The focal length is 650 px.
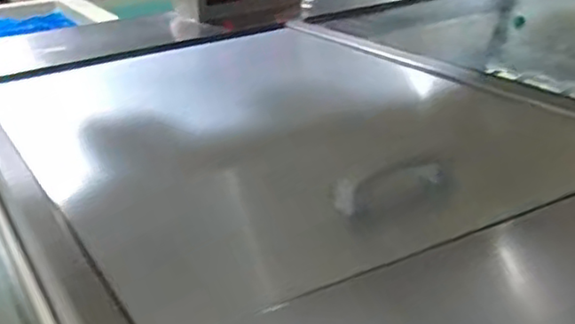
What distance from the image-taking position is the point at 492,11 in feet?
6.34

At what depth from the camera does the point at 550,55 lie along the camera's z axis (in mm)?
1566

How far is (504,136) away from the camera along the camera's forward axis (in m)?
1.32

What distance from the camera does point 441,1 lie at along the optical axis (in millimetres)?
2060

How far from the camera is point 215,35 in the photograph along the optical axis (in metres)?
1.53

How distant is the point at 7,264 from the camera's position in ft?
2.35

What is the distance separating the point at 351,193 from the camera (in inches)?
28.00
